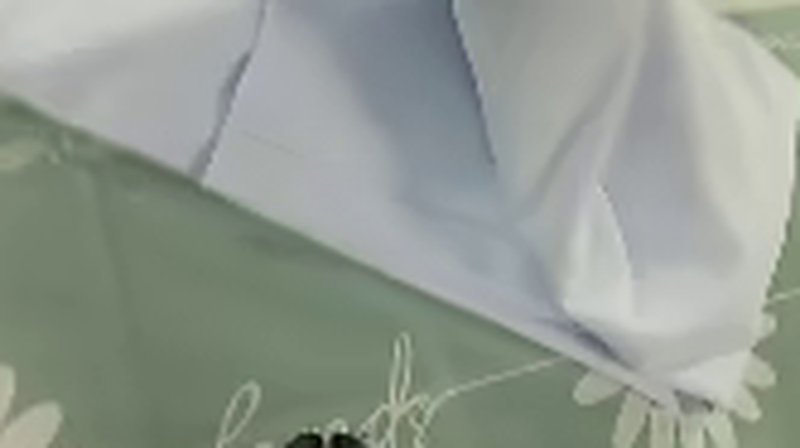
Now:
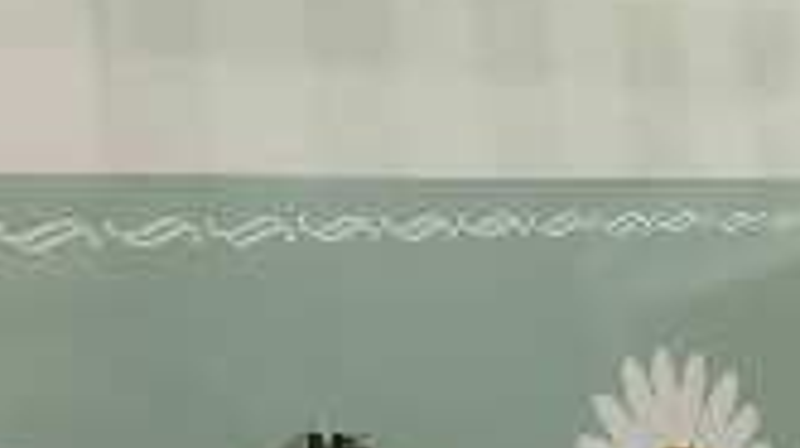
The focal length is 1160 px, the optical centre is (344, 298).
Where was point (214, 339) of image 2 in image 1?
[181, 230]
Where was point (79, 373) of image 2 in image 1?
[54, 277]
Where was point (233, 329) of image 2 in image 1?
[199, 219]
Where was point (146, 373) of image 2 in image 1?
[119, 269]
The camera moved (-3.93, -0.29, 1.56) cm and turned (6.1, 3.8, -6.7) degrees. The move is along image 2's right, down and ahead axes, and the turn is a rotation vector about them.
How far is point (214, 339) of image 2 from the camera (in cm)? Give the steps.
Match in image 1: (181, 230)
Lens distortion: small
Without the rotation = (181, 230) rotated by (-6.1, -3.8, 6.7) degrees = (104, 330)
Parallax in x = 104 − 214 = -110 px
Pixels from centre = 104 − 344 = -240 px
Depth = (focal length × move right − pixels from centre × move ahead) ÷ parallax = (1160 × (-3.93) − (-240) × 1.56) ÷ (-110) = (-4558.8 − (-374.4)) ÷ (-110) = -4184.4 ÷ (-110) = 38.0 cm
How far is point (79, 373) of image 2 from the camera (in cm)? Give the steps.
Match in image 1: (54, 277)
Lens distortion: small
Without the rotation = (54, 277) rotated by (-6.1, -3.8, 6.7) degrees = (-33, 362)
Parallax in x = -33 − 79 = -112 px
Pixels from centre = -33 − 344 = -377 px
Depth = (focal length × move right − pixels from centre × move ahead) ÷ parallax = (1160 × (-3.93) − (-377) × 1.56) ÷ (-112) = (-4558.8 − (-588.12)) ÷ (-112) = -3970.68 ÷ (-112) = 35.5 cm
